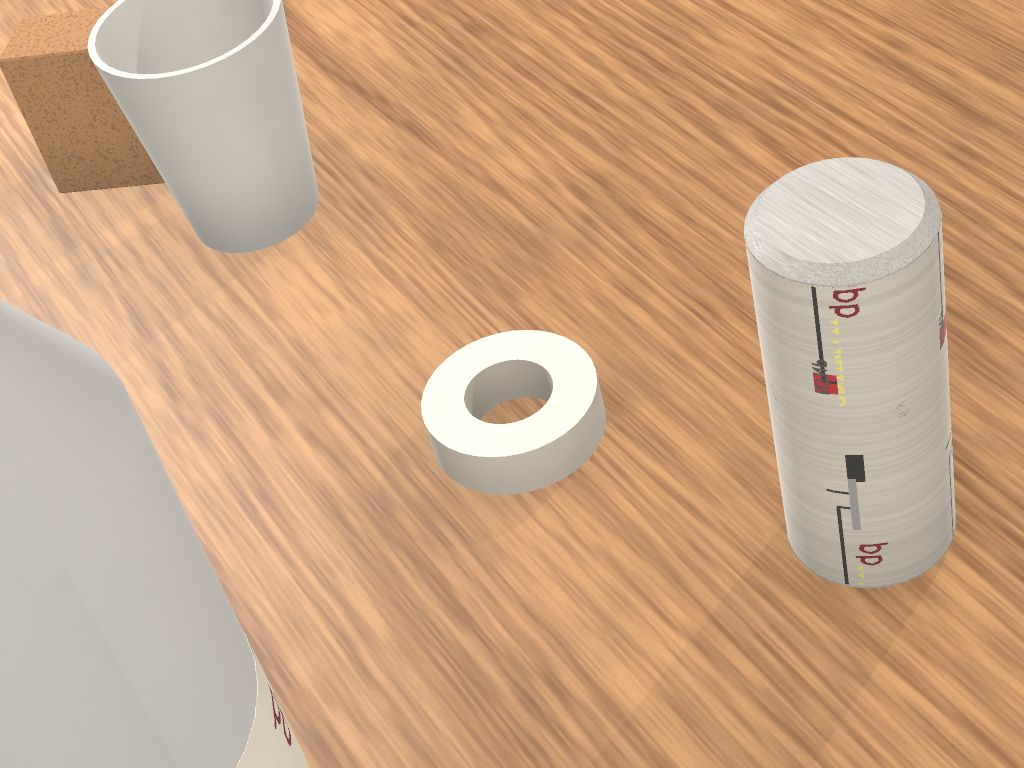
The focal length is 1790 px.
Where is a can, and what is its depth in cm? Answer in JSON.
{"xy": [856, 366], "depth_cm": 49.1}
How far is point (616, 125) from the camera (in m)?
0.763
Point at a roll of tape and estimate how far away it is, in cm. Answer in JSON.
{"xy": [527, 440], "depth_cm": 61.1}
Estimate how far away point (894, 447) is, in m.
0.514
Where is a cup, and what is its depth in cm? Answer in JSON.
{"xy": [214, 112], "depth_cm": 69.3}
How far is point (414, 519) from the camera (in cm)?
62.2
